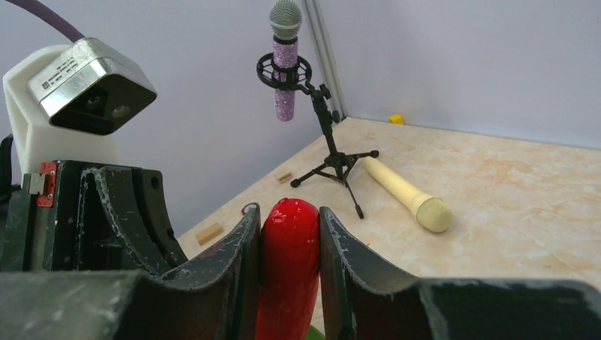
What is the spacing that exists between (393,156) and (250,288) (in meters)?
0.597

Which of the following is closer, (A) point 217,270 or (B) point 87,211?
(A) point 217,270

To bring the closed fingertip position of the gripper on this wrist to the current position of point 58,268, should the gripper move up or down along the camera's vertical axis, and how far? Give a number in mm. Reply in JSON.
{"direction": "down", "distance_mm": 22}

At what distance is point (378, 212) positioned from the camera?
0.520 meters

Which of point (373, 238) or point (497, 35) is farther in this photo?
point (497, 35)

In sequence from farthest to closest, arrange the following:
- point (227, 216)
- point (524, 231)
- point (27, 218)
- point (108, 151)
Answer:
point (227, 216), point (524, 231), point (108, 151), point (27, 218)

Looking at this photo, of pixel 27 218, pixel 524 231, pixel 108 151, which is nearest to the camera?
pixel 27 218

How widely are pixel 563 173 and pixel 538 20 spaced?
241 mm

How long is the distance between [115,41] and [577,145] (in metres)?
0.836

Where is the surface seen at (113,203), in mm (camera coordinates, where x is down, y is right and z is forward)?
(15, -89, 144)

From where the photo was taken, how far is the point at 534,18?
1.554 feet

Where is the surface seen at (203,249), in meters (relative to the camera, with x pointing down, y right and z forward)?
(0.148, -0.186, 0.583)

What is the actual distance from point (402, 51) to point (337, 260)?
69.4 centimetres

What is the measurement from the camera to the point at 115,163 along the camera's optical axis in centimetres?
18.5

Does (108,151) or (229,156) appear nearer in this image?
(108,151)

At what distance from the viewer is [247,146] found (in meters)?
0.767

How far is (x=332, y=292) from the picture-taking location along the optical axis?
0.308ft

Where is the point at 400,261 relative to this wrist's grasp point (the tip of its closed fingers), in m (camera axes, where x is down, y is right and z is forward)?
(0.104, 0.142, 0.277)

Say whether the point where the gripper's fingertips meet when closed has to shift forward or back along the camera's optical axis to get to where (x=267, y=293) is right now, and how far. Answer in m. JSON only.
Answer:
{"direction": "back", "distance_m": 0.024}

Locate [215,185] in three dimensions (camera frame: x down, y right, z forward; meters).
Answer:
(0.033, -0.203, 0.734)

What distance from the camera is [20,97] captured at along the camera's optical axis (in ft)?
0.462

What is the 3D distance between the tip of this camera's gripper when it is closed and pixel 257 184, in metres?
0.579

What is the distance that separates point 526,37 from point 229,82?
56.9 centimetres

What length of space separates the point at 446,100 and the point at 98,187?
0.685 meters

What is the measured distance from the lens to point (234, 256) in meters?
0.085

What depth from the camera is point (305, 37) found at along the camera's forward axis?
0.802 m

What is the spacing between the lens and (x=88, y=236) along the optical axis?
0.469 feet
